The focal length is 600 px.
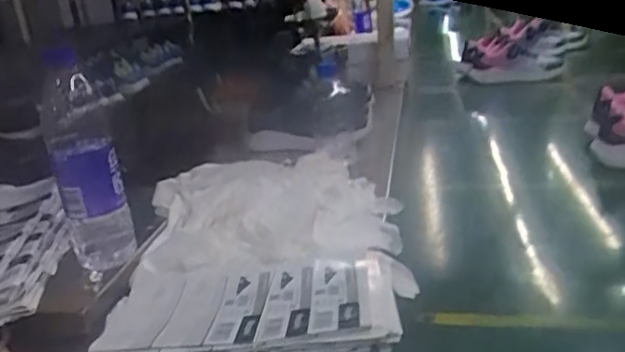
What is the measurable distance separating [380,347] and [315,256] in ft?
0.477

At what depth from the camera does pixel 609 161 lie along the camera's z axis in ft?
2.984

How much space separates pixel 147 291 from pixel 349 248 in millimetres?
210

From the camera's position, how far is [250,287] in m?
0.593

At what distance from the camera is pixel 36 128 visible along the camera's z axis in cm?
175.3

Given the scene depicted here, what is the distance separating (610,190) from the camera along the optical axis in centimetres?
89.7

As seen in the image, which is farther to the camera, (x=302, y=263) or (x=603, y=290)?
(x=603, y=290)

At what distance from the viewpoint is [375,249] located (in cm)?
65.7

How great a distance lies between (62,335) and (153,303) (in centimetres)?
9.4

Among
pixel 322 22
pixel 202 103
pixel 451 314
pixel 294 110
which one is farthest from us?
pixel 202 103

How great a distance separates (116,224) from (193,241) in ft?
0.282

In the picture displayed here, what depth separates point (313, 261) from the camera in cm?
60.8

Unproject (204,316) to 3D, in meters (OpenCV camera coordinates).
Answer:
(-0.101, 0.132, 0.565)

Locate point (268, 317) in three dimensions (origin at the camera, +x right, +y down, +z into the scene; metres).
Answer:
(-0.039, 0.125, 0.533)

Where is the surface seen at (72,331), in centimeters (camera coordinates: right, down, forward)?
(-23.2, 15.0, 58.1)

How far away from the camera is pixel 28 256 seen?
22.40 inches

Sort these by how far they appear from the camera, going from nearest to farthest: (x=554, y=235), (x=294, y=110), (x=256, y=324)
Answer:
(x=256, y=324) < (x=554, y=235) < (x=294, y=110)

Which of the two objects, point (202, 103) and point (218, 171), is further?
point (202, 103)

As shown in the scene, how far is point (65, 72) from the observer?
0.594m

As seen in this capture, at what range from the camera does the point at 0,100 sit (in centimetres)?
177.6

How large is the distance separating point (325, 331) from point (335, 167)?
393 millimetres

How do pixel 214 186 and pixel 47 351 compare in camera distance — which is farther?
pixel 214 186

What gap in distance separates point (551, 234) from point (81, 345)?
1.878 feet
